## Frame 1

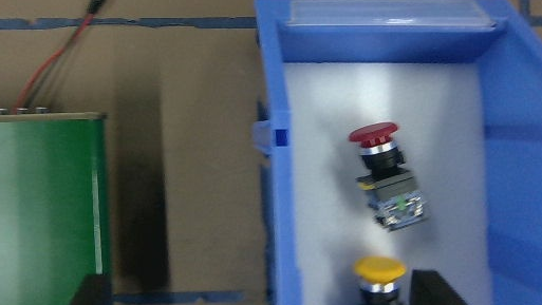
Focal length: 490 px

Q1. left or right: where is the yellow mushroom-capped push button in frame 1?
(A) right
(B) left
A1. A

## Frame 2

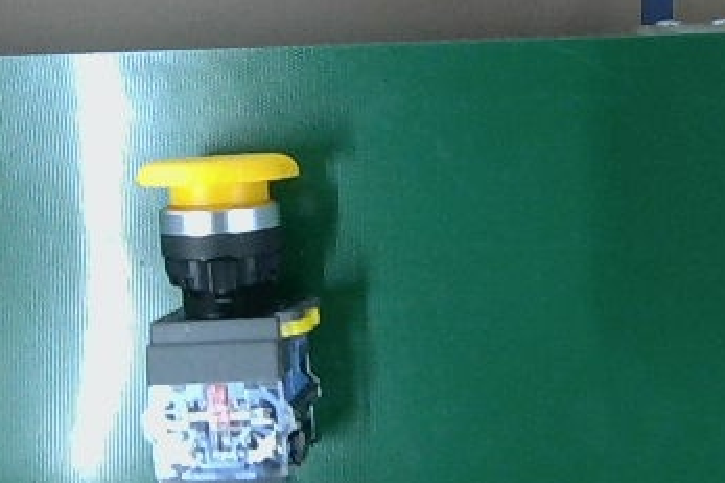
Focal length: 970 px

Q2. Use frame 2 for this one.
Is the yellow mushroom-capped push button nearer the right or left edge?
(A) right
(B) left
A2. B

